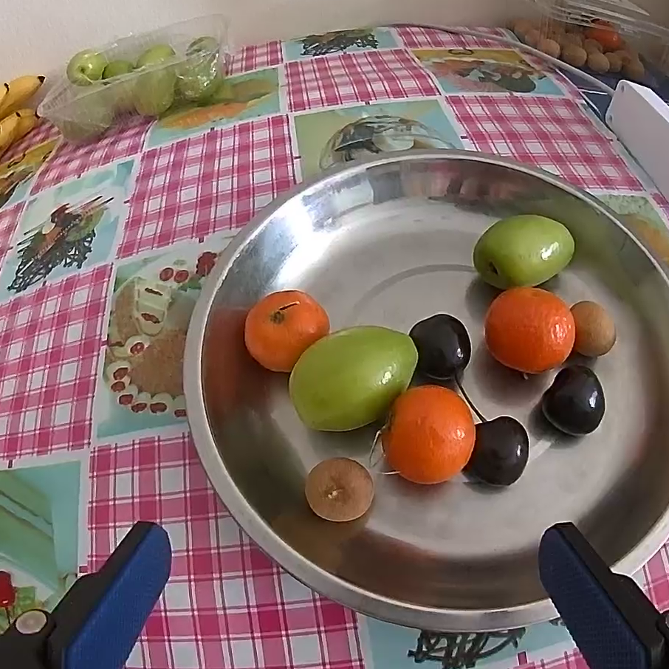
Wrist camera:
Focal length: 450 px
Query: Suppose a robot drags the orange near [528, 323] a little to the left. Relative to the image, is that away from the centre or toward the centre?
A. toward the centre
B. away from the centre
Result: A
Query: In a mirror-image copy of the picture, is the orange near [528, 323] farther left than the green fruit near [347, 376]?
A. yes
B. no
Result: A
